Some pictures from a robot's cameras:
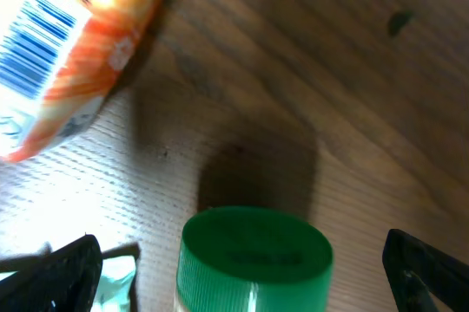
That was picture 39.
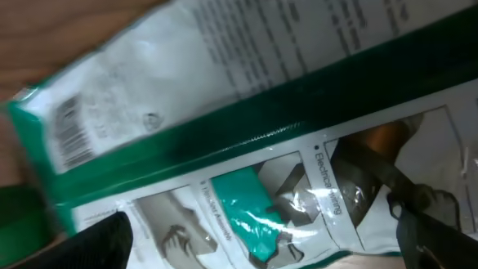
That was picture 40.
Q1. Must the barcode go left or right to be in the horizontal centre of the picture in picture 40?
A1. right

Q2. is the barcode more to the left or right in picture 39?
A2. left

